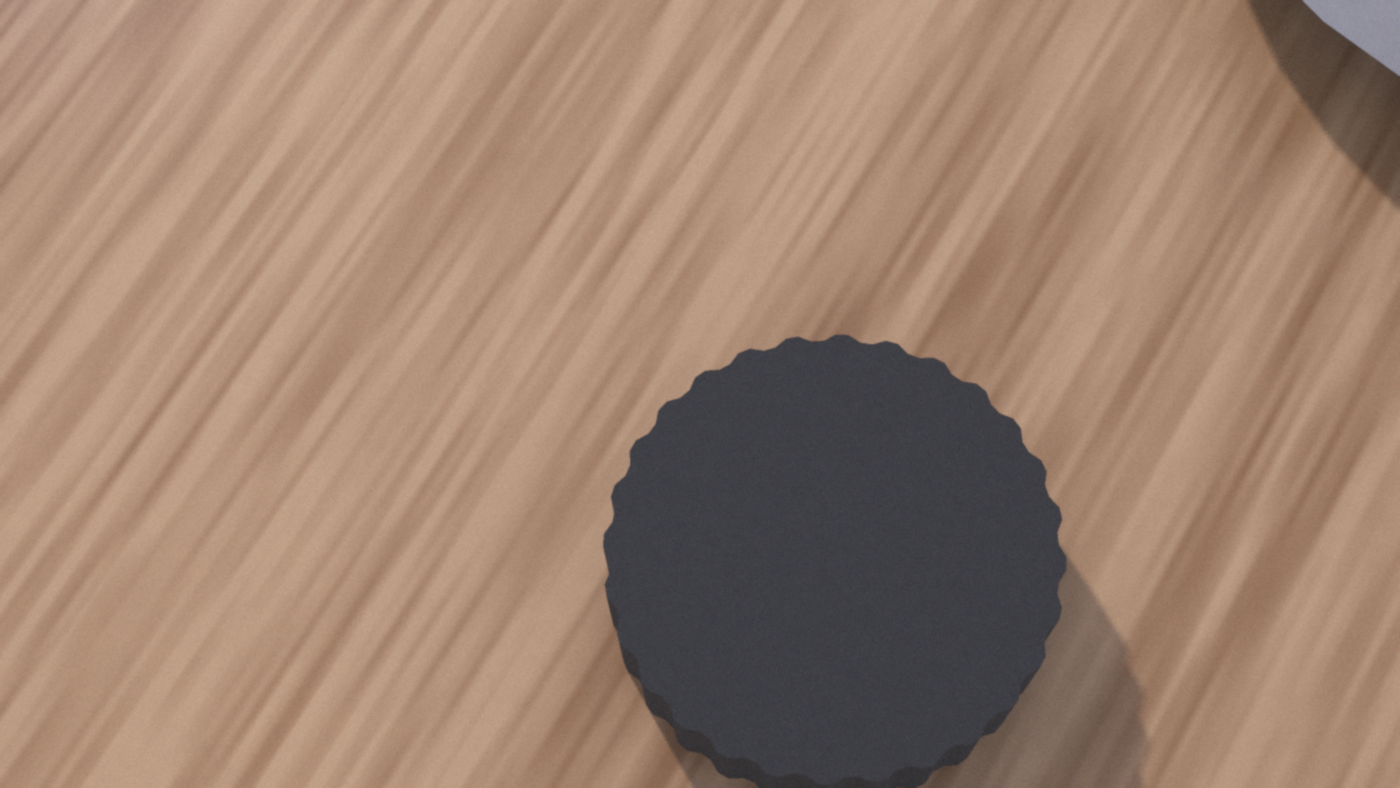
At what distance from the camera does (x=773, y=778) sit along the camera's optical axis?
0.855ft

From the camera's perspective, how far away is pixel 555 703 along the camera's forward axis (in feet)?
0.913

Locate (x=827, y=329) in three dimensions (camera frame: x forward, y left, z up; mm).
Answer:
(294, -17, 9)

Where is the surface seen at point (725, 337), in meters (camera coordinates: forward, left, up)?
(0.294, -0.003, 0.008)

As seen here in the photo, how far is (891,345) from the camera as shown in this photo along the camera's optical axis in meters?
0.276

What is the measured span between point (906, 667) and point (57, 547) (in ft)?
0.371

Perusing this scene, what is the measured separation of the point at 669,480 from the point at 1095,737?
0.064 metres

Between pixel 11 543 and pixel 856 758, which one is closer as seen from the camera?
pixel 856 758

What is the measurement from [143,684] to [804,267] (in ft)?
0.340

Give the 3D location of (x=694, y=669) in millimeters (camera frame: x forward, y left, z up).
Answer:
(263, 1, -33)

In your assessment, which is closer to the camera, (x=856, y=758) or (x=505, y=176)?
(x=856, y=758)

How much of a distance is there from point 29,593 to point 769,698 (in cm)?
9.9

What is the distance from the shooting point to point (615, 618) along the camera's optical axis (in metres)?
0.274

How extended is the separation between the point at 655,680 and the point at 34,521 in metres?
0.088

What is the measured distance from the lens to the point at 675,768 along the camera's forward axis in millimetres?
275

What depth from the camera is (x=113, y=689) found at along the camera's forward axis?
280mm

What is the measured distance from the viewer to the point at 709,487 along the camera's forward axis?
270 mm

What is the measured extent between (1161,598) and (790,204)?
73 mm

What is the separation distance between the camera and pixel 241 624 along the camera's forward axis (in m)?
0.282

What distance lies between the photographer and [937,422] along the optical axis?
272 millimetres

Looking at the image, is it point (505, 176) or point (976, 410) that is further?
point (505, 176)
